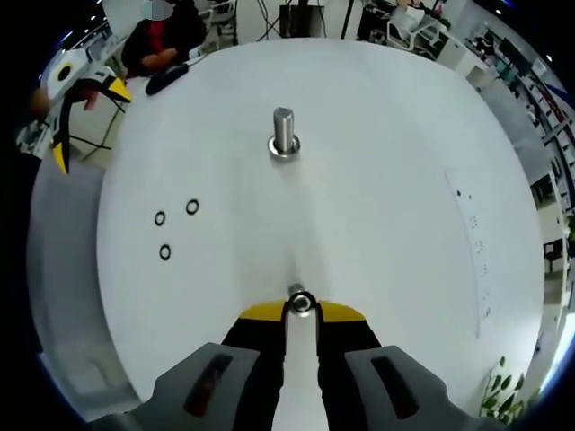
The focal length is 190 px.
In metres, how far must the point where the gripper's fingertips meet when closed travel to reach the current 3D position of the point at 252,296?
0.069

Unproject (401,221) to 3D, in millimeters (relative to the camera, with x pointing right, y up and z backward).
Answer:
(125, -2, -200)

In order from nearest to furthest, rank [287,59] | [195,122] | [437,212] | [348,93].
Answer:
[437,212]
[195,122]
[348,93]
[287,59]

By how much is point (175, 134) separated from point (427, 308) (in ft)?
1.373

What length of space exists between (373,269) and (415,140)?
212mm

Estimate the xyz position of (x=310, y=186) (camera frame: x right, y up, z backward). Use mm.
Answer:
(18, 37, -207)

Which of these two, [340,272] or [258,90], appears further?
[258,90]

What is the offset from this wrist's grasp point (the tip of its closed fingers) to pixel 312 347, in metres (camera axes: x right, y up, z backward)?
(0.014, -0.068, -0.037)

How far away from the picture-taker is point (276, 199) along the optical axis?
202 mm

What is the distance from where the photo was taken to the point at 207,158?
214mm

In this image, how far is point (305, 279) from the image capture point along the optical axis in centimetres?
18.1

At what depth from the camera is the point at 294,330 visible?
0.548 ft

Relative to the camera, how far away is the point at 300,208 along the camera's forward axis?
20.0cm

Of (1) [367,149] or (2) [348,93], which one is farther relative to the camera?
(2) [348,93]

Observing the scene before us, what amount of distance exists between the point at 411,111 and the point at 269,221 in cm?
31.4

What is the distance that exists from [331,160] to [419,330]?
0.237m

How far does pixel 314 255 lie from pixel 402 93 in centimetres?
35.4

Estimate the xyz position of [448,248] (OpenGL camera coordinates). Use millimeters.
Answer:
(207, -38, -192)

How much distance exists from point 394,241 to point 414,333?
0.390ft

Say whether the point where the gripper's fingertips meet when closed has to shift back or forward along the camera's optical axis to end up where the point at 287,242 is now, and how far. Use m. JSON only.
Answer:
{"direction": "forward", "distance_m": 0.065}

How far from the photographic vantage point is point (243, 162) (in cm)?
21.3

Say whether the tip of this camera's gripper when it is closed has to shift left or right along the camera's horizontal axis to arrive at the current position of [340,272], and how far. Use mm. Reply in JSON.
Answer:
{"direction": "right", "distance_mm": 42}

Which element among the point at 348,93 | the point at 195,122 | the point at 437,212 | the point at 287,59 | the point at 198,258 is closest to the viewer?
the point at 198,258

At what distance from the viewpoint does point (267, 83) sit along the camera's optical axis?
0.256 metres

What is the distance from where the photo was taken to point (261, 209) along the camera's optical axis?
19.9 centimetres

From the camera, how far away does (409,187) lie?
21.2cm
